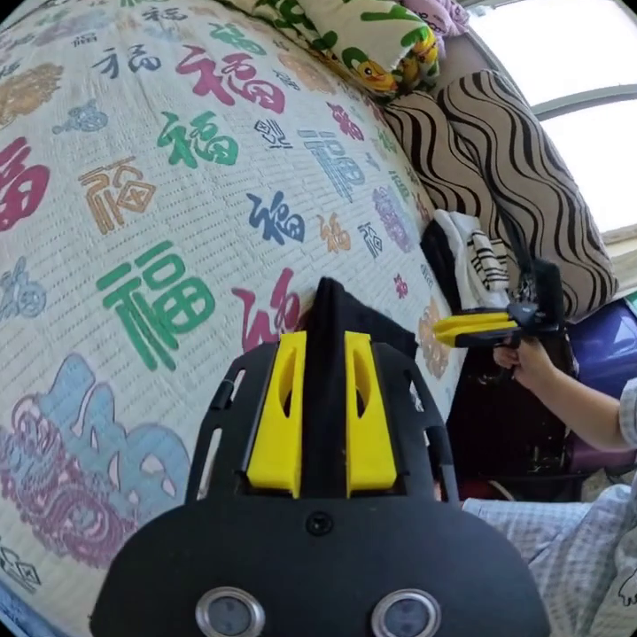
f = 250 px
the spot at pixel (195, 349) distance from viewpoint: 0.17 metres
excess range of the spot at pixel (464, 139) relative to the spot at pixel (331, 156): 0.21 metres
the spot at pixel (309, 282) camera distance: 0.25 metres
